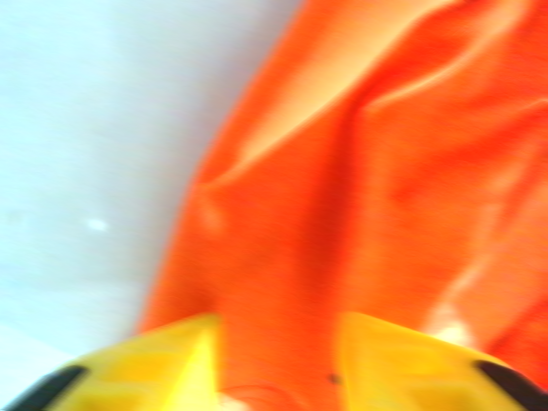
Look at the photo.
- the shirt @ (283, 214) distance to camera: 10.1 centimeters
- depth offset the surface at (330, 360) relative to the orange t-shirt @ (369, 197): 2.0 centimeters
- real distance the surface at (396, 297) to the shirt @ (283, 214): 5.2 centimeters
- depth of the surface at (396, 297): 11.6 centimeters
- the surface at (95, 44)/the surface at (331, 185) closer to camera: The surface at (95, 44)
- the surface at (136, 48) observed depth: 7.9 centimeters
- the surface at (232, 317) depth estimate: 10.8 centimeters
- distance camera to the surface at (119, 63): 8.0 centimeters
